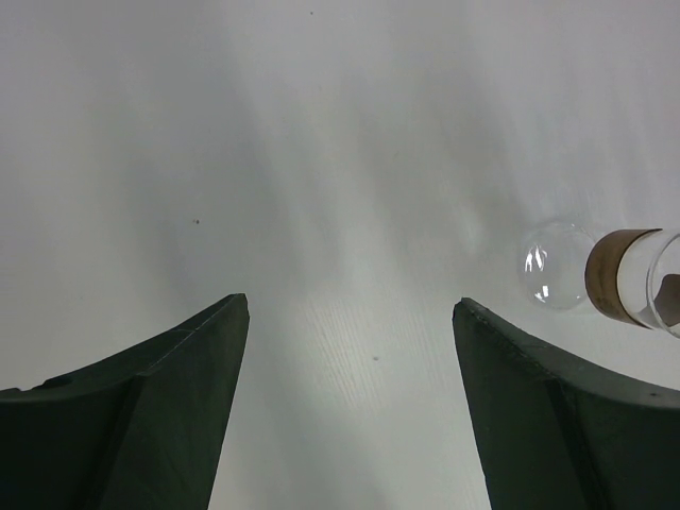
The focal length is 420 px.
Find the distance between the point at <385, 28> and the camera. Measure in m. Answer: 0.349 meters, roughly.
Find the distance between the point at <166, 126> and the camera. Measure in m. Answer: 0.328 meters, roughly.
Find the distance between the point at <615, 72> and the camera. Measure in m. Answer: 0.382 meters, roughly.
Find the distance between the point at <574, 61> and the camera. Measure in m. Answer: 0.375 meters, roughly.
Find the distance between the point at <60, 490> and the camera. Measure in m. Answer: 0.060 meters, roughly.
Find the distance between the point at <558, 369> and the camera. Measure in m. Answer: 0.083 meters, roughly.
